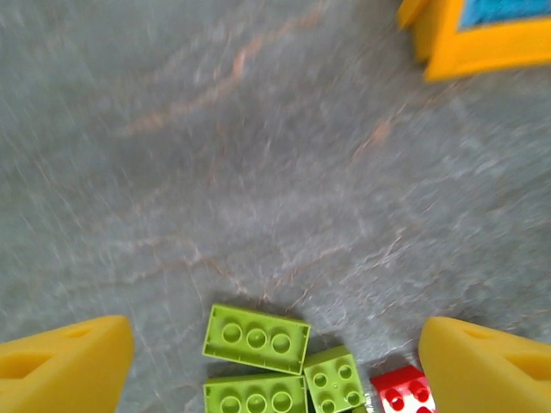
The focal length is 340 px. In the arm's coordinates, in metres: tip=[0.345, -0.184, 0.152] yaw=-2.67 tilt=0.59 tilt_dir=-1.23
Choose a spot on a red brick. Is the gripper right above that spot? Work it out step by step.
Red brick: pixel (402, 389)
Going straight down, the gripper lands at: (261, 285)
Gap right in the image ≈ 0.087 m
Gap up in the image ≈ -0.065 m
Image right, in the arm's axes = (cos(yaw), sin(yaw)) = (cos(-2.67), sin(-2.67)) = (-0.891, -0.454)
Image up, in the arm's axes = (-sin(yaw), cos(yaw)) = (0.454, -0.891)
Move = gap right * image right + gap up * image up = 0.087 * (-0.891, -0.454) + (-0.065) * (0.454, -0.891) = (-0.107, 0.018) m
Target = tip + move = (0.345, -0.184) + (-0.107, 0.018) = (0.238, -0.166) m
Distance to move = sqrt((-0.107)^2 + 0.018^2) = 0.109 m
Lined up (within 0.02 m)? 0.109 >= 0.02, so no
